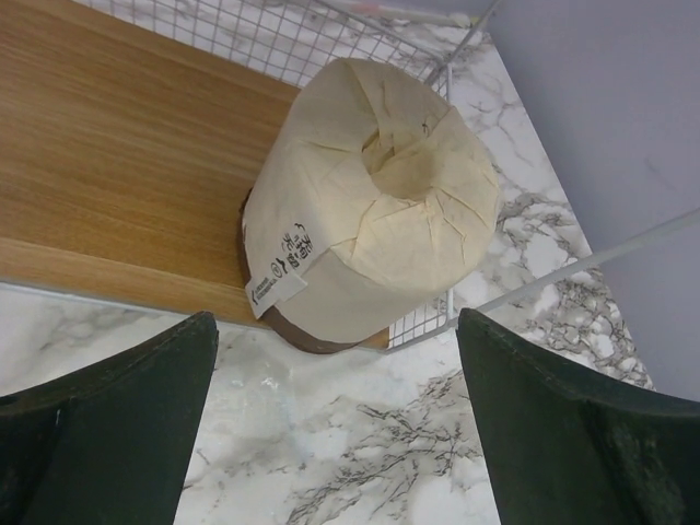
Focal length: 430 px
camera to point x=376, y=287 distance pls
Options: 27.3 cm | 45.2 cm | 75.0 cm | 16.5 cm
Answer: 16.5 cm
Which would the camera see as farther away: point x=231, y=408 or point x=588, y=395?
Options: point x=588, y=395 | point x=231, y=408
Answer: point x=231, y=408
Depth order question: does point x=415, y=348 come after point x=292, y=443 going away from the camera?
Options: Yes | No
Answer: Yes
